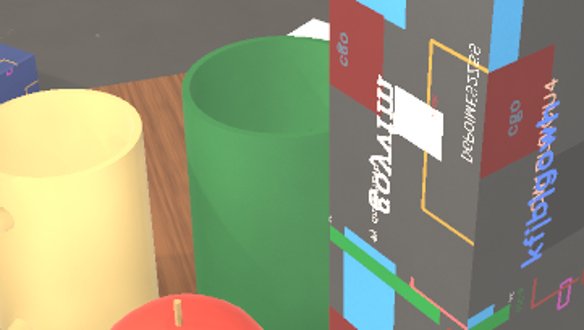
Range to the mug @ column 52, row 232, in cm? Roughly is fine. About 43 cm
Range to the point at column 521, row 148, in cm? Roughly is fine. About 25 cm
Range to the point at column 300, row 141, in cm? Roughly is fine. About 42 cm
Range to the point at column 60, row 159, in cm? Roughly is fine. About 49 cm
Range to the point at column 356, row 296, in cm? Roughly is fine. About 31 cm
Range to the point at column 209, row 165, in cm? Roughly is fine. About 44 cm
